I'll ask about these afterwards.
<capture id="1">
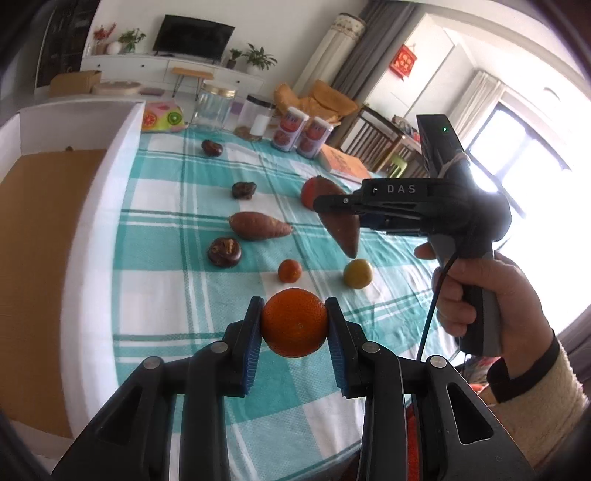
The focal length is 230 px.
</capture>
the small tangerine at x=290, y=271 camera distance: 29.5 cm
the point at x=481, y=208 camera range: 12.1 cm
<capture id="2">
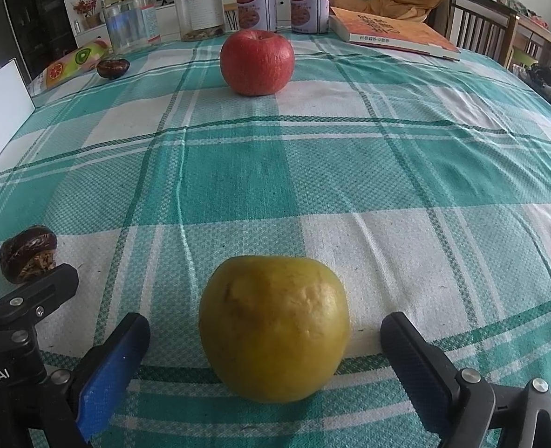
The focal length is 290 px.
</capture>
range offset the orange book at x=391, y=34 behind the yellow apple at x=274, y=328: 27.4 cm
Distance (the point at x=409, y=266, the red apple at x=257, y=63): 18.7 cm
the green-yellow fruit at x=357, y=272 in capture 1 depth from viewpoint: 33.8 cm
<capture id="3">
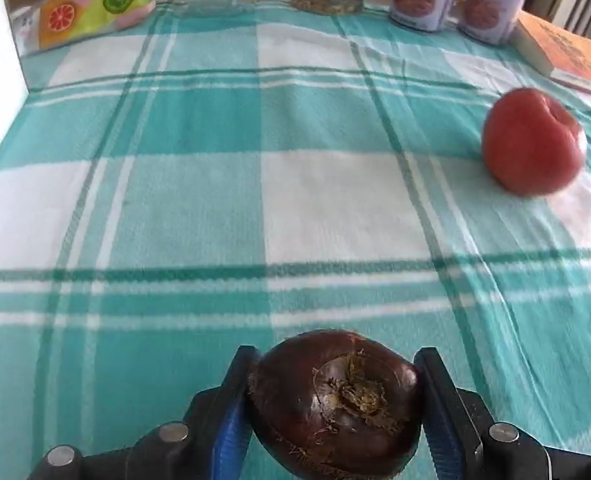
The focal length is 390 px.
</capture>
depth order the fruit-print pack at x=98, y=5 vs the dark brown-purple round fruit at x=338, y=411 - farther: The fruit-print pack
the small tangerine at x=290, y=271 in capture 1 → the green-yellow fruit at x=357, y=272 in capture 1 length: 11.1 cm
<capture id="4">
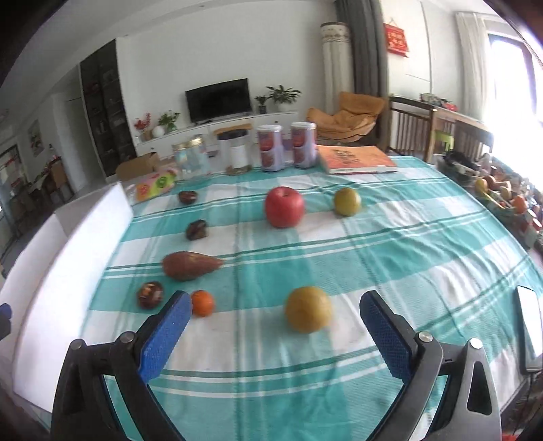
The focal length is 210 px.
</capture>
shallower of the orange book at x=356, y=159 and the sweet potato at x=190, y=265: The sweet potato
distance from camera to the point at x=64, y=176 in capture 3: 19.7 cm
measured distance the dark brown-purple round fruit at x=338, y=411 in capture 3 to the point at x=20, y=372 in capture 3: 13.3 cm
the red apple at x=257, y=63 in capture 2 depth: 20.6 cm
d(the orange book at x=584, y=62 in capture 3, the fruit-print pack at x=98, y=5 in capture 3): 53.3 cm
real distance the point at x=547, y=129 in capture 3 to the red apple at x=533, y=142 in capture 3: 1.2 cm
